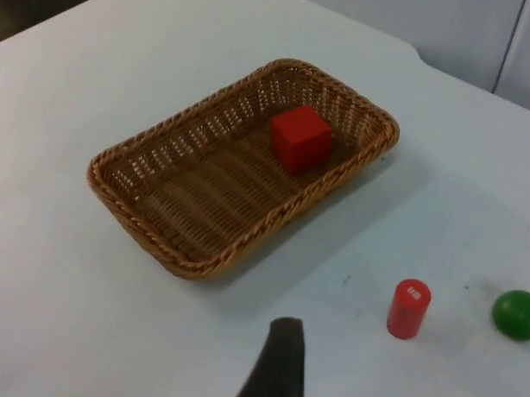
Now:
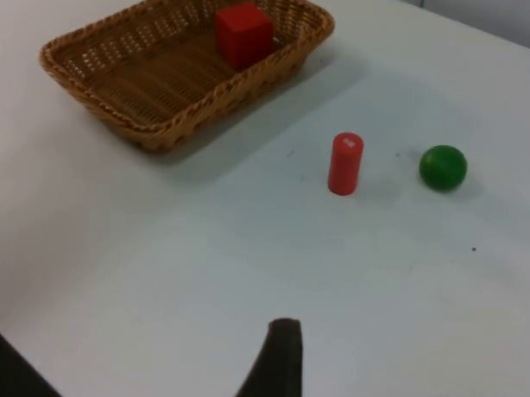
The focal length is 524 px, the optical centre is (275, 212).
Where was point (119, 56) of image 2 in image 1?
[170, 161]
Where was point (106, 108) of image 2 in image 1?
[152, 239]
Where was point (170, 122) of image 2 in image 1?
[218, 257]
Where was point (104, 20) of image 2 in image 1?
[155, 127]
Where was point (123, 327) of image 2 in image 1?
out of view
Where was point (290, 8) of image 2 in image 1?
[351, 108]
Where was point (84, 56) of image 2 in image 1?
[133, 165]
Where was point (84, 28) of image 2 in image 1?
[135, 137]
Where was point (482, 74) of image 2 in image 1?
out of view
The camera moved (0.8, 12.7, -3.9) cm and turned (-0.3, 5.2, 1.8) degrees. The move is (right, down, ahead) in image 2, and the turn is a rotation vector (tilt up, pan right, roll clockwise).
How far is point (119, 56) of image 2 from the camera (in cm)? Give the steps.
Same point in image 1: (170, 161)
Lens distortion: small
Corrected for the turn = (170, 161) rotated by (0.3, -5.2, -1.8) degrees = (118, 161)
Disparity in y = 161 − 56 = 105 px
Pixels from centre = 161 − 212 = -51 px
Depth = (focal length × move down − pixels from centre × move ahead) ÷ disparity = (524 × 12.7 − (-51) × (-3.9)) ÷ 105 = (6654.8 − 198.9) ÷ 105 = 6455.9 ÷ 105 = 61.5 cm
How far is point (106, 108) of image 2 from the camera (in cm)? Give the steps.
Same point in image 1: (152, 239)
Lens distortion: small
Corrected for the turn = (152, 239) rotated by (0.3, -5.2, -1.8) degrees = (102, 242)
Disparity in y = 242 − 108 = 134 px
Pixels from centre = 242 − 212 = 30 px
Depth = (focal length × move down − pixels from centre × move ahead) ÷ disparity = (524 × 12.7 − 30 × (-3.9)) ÷ 134 = (6654.8 − (-117)) ÷ 134 = 6771.8 ÷ 134 = 50.5 cm
